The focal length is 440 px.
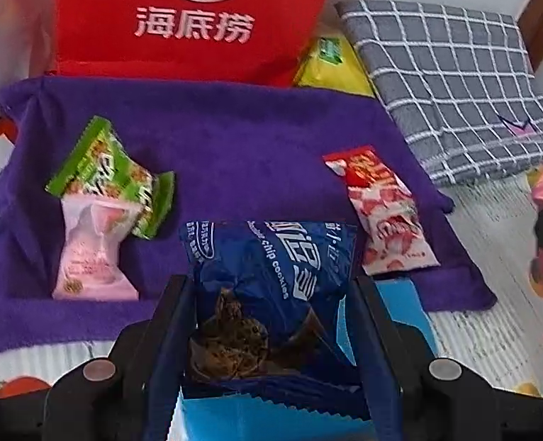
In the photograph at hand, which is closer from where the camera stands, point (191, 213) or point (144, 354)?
point (144, 354)

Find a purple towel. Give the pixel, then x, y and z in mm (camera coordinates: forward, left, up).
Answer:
(206, 137), at (371, 56, 71)

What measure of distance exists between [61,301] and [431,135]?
0.36 metres

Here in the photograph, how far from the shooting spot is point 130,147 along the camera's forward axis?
0.34 metres

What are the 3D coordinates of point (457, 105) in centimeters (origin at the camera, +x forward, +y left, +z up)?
(46.8, -22.0, 13.0)

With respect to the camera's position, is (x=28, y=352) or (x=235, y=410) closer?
(x=235, y=410)

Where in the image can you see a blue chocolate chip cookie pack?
(270, 287)

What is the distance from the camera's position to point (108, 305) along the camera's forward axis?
8.91 inches

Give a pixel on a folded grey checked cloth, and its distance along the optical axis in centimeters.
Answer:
(448,80), 47.6 centimeters

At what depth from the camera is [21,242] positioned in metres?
0.23

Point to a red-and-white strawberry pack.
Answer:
(385, 216)

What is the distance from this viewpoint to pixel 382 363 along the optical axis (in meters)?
0.09

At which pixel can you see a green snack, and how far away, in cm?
(108,172), 26.5 cm

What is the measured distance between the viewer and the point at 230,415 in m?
0.19

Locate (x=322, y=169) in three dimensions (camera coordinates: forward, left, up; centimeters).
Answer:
(38.7, -4.6, 4.5)

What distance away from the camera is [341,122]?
41.5cm

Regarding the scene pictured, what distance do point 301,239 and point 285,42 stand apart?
0.29 metres

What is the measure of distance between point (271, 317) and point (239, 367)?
0.054 ft

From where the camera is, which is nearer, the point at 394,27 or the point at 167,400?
the point at 167,400

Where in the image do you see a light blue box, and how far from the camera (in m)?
(270, 435), 0.189 m

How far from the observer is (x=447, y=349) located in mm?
310

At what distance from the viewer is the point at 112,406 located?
0.239ft

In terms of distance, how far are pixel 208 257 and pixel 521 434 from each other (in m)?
0.09
